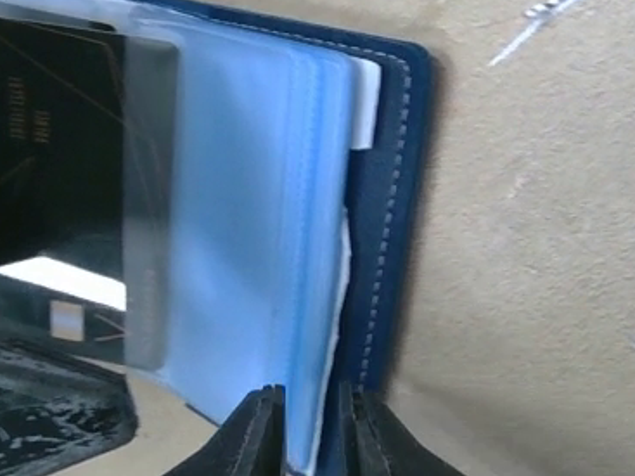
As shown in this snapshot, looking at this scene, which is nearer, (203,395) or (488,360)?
(488,360)

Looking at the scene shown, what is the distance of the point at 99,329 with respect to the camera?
0.196 m

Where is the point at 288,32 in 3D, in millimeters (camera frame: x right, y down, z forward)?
(-6, -44, 160)

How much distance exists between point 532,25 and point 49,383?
0.103 meters

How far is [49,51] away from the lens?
17.3 centimetres

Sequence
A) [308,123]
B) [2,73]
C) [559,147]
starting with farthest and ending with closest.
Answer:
[2,73] → [308,123] → [559,147]

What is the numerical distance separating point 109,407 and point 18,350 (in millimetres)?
19

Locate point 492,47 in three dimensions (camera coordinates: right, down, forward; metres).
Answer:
(0.031, -0.034, 0.133)

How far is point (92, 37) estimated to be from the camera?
17.1 cm

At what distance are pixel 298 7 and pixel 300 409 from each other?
0.088m

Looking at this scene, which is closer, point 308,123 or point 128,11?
point 308,123

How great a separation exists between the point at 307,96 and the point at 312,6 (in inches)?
0.82

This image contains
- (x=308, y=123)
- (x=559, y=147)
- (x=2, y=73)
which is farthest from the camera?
(x=2, y=73)

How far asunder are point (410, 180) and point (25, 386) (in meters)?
0.079

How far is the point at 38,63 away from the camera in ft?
0.572

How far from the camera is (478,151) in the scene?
13.9 centimetres

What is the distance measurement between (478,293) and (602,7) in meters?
0.056

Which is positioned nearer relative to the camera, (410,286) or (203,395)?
(410,286)

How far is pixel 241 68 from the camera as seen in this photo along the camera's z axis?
0.161 metres

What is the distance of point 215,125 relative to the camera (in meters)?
0.168

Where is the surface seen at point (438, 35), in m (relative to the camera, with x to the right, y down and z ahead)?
(0.023, -0.038, 0.140)

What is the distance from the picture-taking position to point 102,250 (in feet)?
0.617

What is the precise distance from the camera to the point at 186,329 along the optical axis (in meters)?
0.190
